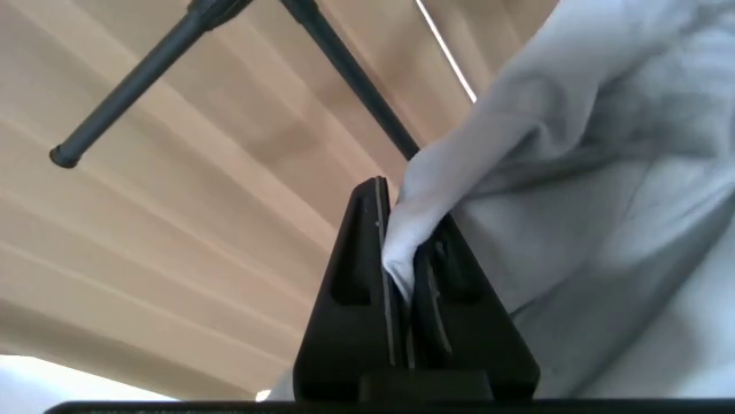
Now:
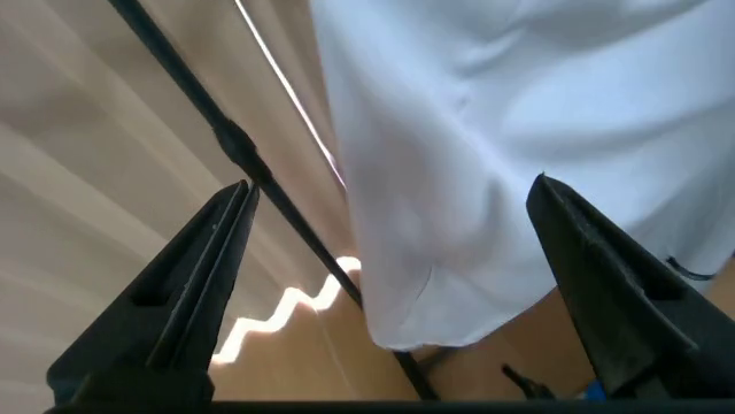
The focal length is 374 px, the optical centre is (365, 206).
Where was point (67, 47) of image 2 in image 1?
[296, 96]
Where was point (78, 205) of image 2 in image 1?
[293, 219]
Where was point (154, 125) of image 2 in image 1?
[355, 155]
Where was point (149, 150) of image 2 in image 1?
[350, 176]
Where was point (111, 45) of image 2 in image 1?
[328, 90]
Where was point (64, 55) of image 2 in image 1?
[294, 103]
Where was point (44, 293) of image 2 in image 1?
[265, 283]
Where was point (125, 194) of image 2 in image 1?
[328, 212]
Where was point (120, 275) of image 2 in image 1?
[317, 275]
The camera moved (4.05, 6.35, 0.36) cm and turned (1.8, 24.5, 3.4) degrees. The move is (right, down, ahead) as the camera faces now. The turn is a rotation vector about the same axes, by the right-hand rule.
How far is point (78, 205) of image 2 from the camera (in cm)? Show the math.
Same point in image 1: (293, 219)
Lens distortion: small
Without the rotation = (293, 219) rotated by (-1.8, -24.5, -3.4) degrees = (101, 245)
Disparity in y = 245 − 205 = 40 px
Pixels from centre = 245 − 206 = 39 px
Depth = (focal length × move down − pixels from centre × move ahead) / disparity = (374 × 6.35 − 39 × 0.36) / 40 = (2374.9 − 14.04) / 40 = 2360.86 / 40 = 59.0 cm
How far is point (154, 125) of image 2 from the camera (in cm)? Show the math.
Same point in image 1: (355, 155)
Lens distortion: small
Without the rotation = (355, 155) rotated by (-1.8, -24.5, -3.4) degrees = (180, 168)
Disparity in y = 168 − 125 = 43 px
Pixels from centre = 168 − 206 = -38 px
Depth = (focal length × move down − pixels from centre × move ahead) / disparity = (374 × 6.35 − (-38) × 0.36) / 43 = (2374.9 − (-13.68)) / 43 = 2388.58 / 43 = 55.5 cm
